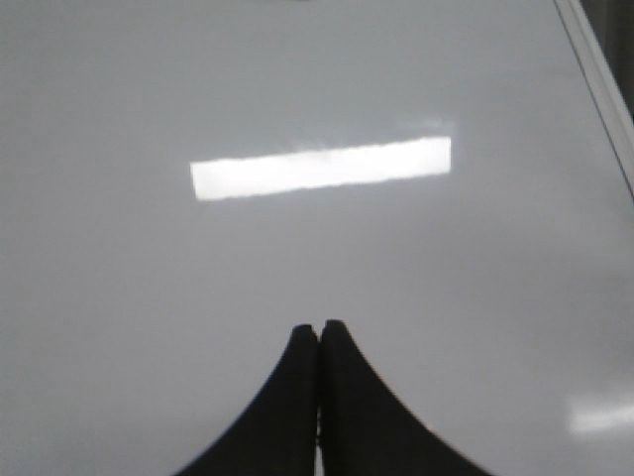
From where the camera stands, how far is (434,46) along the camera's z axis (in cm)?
38.3

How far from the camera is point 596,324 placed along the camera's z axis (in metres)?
0.283

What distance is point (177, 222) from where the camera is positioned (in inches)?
11.95

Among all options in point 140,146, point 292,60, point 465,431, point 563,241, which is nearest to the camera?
point 465,431

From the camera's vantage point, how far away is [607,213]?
1.044 feet

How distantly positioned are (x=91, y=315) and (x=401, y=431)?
0.248 metres

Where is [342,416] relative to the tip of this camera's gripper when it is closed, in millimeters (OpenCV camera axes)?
(3, -2, -41)

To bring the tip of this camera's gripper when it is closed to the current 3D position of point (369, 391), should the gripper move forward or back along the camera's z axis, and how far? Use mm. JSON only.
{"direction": "back", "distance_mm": 34}

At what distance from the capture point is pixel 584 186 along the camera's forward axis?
0.327 metres

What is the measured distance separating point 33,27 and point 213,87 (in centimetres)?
15.8

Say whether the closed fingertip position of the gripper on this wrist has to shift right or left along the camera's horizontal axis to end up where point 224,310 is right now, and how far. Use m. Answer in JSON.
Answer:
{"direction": "left", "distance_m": 0.056}

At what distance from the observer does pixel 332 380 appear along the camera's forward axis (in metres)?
0.087

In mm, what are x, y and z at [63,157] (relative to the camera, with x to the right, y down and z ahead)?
(-169, -46, 322)

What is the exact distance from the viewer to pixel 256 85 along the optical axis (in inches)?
14.14

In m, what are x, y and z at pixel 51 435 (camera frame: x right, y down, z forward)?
(-0.137, 0.105, 0.248)

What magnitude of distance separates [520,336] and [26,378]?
10.69 inches

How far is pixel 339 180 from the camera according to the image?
323 millimetres

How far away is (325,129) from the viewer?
342 mm

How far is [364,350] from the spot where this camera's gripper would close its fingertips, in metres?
0.161

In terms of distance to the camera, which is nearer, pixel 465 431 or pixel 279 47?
pixel 465 431

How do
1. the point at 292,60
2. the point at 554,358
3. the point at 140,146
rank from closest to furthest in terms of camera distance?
the point at 554,358
the point at 140,146
the point at 292,60

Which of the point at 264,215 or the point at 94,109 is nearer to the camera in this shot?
the point at 264,215

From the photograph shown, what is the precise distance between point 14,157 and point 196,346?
7.12 inches

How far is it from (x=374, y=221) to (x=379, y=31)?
175 millimetres

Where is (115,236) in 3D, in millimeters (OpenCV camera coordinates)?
(-125, 5, 297)

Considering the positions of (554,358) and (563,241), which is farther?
(563,241)

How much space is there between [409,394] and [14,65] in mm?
358
